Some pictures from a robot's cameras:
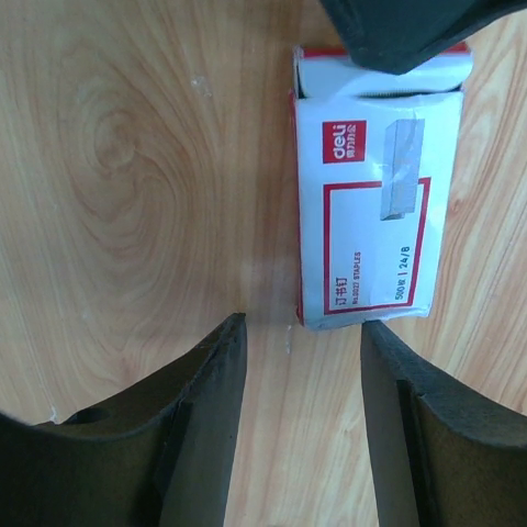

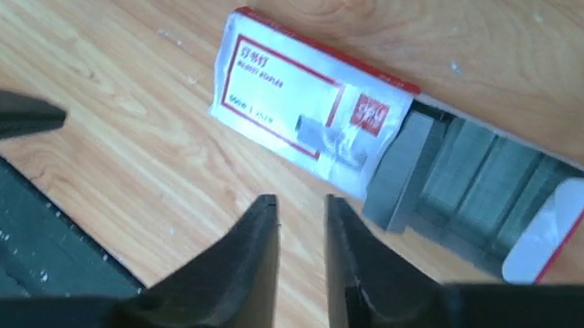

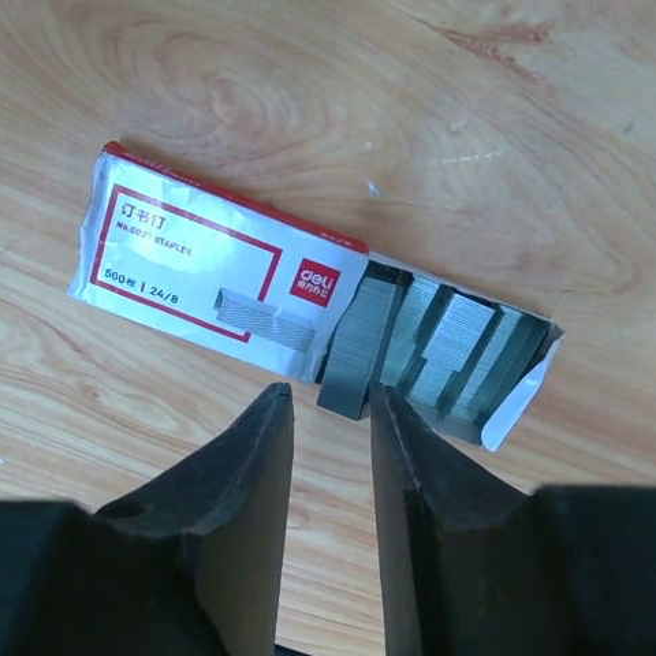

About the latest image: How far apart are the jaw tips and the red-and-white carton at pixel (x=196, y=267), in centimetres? 4.2
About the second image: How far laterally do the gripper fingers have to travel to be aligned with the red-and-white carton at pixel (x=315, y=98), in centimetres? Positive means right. 1.0
